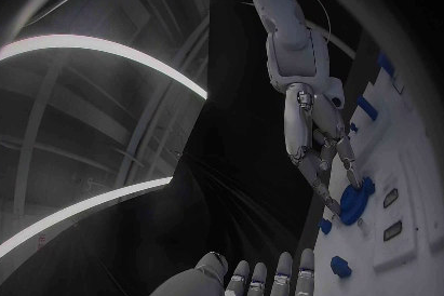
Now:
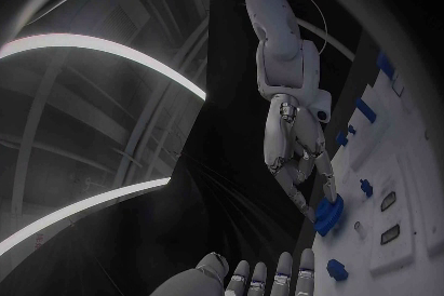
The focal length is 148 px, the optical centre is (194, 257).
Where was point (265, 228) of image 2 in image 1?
[267, 227]
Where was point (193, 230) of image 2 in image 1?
[196, 229]
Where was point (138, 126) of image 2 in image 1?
[140, 126]
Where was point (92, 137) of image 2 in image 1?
[93, 138]
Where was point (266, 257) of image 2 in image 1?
[267, 257]
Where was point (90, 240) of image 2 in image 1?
[92, 240]
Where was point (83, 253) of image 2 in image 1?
[86, 253]
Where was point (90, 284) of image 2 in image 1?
[92, 284]
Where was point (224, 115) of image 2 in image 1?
[225, 113]
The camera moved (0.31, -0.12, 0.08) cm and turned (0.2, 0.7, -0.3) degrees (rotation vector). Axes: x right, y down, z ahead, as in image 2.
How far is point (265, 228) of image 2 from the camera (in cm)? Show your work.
Same point in image 1: (267, 227)
Lens distortion: too large to triangulate
Depth: about 114.4 cm
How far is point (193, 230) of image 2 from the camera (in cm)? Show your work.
Same point in image 1: (196, 229)
Lens distortion: too large to triangulate
Depth: about 122.8 cm
